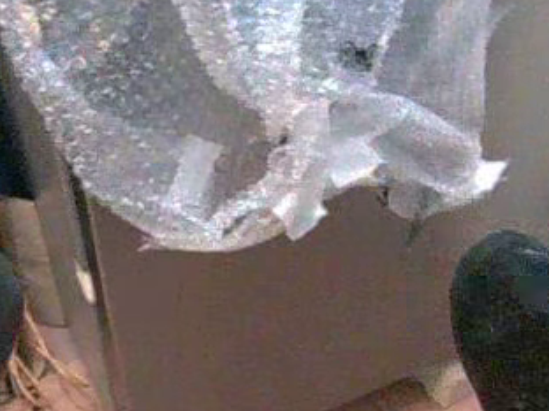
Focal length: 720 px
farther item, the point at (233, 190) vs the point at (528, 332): point at (233, 190)
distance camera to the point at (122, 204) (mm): 488
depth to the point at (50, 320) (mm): 935
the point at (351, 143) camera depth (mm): 513
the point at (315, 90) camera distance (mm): 445
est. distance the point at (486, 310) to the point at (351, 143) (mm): 423
